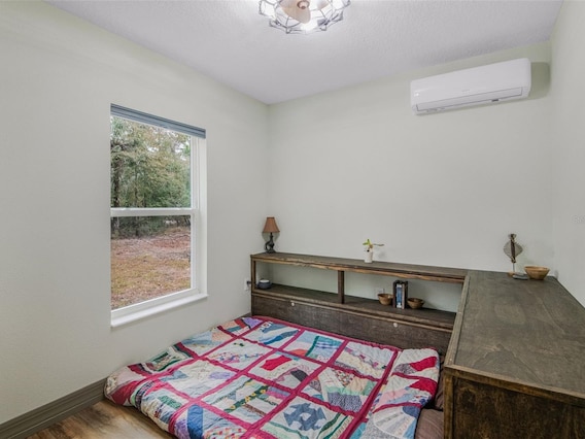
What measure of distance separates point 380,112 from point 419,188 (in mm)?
798

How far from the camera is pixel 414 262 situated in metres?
2.74

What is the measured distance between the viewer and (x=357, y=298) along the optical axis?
9.70 ft

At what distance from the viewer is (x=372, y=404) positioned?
1821 millimetres

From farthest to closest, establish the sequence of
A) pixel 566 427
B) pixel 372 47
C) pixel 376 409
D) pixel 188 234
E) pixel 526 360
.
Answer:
1. pixel 188 234
2. pixel 372 47
3. pixel 376 409
4. pixel 526 360
5. pixel 566 427

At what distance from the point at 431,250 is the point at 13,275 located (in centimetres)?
294

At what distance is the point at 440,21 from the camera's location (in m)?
2.00

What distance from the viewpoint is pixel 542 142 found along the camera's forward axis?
2.30 meters

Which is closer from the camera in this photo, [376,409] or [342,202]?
[376,409]

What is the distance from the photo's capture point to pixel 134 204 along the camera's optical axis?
7.45ft

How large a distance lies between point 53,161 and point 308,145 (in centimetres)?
226

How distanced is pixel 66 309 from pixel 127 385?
0.62 meters

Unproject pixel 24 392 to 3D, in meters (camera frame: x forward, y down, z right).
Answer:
(1.61, 0.96, -1.50)

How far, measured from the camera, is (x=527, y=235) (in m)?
2.35

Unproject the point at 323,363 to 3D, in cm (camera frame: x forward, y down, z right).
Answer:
(226, 107, 23)

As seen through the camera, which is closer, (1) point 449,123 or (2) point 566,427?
(2) point 566,427

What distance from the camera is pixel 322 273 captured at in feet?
10.5

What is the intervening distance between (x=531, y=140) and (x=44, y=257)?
11.1 feet

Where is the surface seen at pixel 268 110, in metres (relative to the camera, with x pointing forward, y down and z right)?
(3.53, -1.28, -0.29)

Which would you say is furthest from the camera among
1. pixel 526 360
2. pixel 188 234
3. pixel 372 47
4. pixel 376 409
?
pixel 188 234

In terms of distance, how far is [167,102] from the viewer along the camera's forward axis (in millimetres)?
2392

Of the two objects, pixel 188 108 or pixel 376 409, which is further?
pixel 188 108

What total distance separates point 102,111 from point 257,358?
6.87 feet
